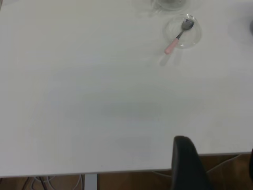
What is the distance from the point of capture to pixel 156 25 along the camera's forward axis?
1.933 feet

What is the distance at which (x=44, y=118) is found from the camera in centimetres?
49.2

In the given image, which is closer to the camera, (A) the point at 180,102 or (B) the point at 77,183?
(A) the point at 180,102

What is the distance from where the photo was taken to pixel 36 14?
611 millimetres

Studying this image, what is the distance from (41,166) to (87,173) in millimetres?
86

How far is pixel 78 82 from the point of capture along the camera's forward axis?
52.5 cm

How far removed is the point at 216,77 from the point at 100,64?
25.5 cm

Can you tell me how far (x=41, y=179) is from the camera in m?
1.132

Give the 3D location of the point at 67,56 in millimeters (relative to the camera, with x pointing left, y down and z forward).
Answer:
(140, -94, 554)

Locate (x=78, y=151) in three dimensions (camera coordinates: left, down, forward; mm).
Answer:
(96, 103, 463)

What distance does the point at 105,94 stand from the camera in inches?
20.12

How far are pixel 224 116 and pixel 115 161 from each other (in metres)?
0.231

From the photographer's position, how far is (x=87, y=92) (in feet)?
1.687

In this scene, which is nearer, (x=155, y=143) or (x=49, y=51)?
(x=155, y=143)

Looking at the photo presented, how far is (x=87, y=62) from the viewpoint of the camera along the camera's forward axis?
547mm

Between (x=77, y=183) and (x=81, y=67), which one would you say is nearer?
(x=81, y=67)

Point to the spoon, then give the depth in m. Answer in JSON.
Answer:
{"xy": [178, 35], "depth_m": 0.572}

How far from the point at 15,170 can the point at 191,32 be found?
1.561 ft
